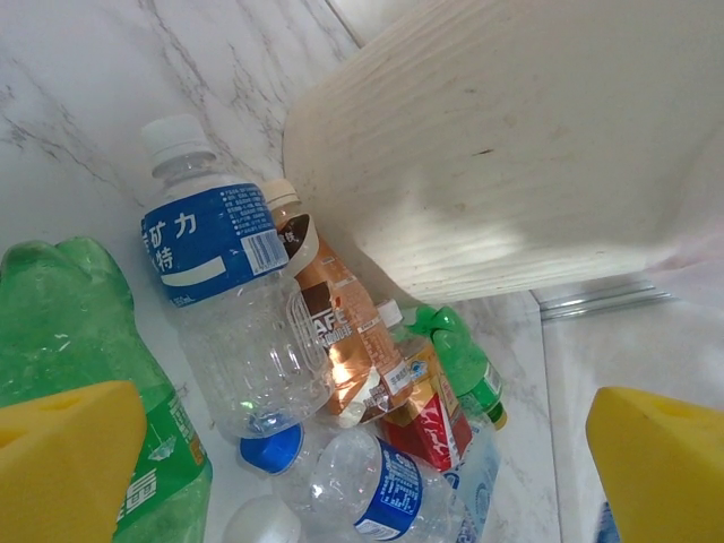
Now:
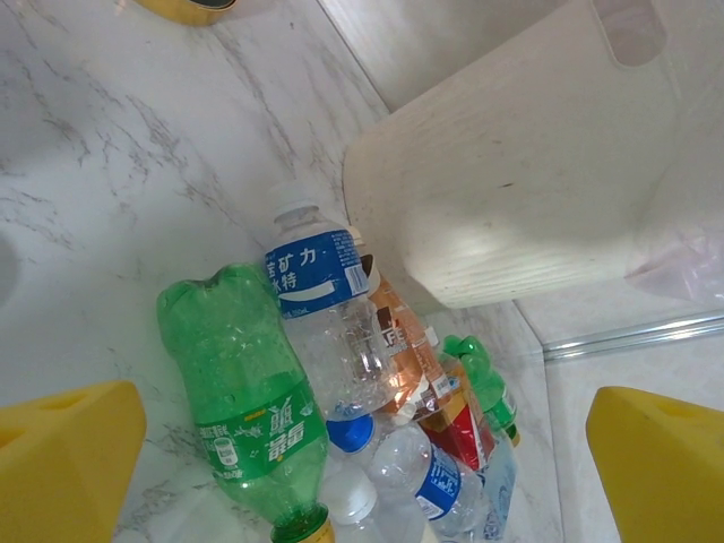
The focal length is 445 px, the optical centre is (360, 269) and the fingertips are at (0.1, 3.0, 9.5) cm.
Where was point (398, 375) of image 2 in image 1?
[339, 368]
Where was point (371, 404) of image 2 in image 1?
[296, 413]
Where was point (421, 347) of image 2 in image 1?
[370, 332]
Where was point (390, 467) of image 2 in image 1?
[326, 489]
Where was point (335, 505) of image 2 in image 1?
out of view
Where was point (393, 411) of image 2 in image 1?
[335, 412]
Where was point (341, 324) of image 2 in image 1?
[241, 314]
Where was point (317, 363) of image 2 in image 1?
[211, 369]
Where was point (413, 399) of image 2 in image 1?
[361, 397]
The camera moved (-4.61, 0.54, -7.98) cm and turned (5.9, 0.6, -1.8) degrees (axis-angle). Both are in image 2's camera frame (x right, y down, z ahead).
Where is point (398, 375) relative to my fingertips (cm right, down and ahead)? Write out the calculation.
Match in image 1: (339, 368)
Lens distortion: small
Corrected for the turn = (339, 368) rotated by (-5.9, -0.6, 1.8) degrees = (330, 417)
Disparity in x = 330 - 398 = -68 px
Pixels from centre = 330 - 360 = -30 px
Depth = (focal length × move right - pixels from centre × move ahead) / disparity = (445 × (-4.61) - (-30) × (-7.98)) / (-68) = (-2051.45 - 239.4) / (-68) = -2290.85 / (-68) = 33.7 cm
Right of the camera = (x - centre x) × depth / focal length = (398 - 360) × 33.7 / 445 = 2.9 cm
Down from the camera = (y - centre y) × depth / focal length = (375 - 269) × 33.7 / 445 = 8.0 cm
Offset = (right, down, depth) - fingertips = (2.9, 8.0, 33.7) - (0.1, 3.0, 9.5) = (2.8, 5.0, 24.2) cm
Between the fingers? no
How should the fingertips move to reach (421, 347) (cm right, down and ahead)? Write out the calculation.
Match in image 1: (370, 332)
Lens distortion: small
Corrected for the turn = (370, 332) rotated by (-5.9, -0.6, 1.8) degrees = (363, 380)
Disparity in x = 363 - 421 = -58 px
Pixels from centre = 363 - 360 = 3 px
Depth = (focal length × move right - pixels from centre × move ahead) / disparity = (445 × (-4.61) - 3 × (-7.98)) / (-58) = (-2051.45 - (-23.94)) / (-58) = -2027.51 / (-58) = 35.0 cm
Right of the camera = (x - centre x) × depth / focal length = (421 - 360) × 35.0 / 445 = 4.8 cm
Down from the camera = (y - centre y) × depth / focal length = (347 - 269) × 35.0 / 445 = 6.1 cm
Offset = (right, down, depth) - fingertips = (4.8, 6.1, 35.0) - (0.1, 3.0, 9.5) = (4.7, 3.1, 25.5) cm
Between the fingers? no
